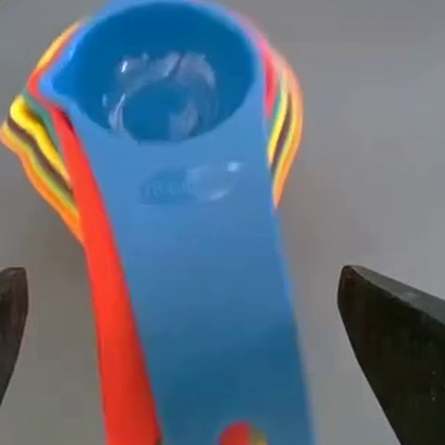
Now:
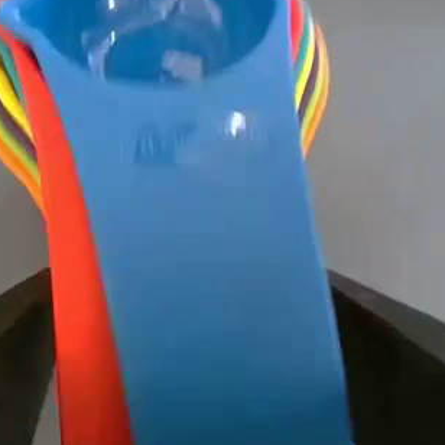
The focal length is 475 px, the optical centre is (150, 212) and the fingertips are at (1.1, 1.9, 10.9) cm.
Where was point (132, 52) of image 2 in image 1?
[143, 107]
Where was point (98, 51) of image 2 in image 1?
[117, 107]
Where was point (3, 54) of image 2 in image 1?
[44, 116]
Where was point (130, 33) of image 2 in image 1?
[141, 90]
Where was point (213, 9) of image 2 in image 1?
[207, 71]
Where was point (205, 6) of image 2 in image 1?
[201, 69]
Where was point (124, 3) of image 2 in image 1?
[135, 66]
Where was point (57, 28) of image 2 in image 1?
[83, 93]
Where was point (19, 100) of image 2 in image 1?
[57, 152]
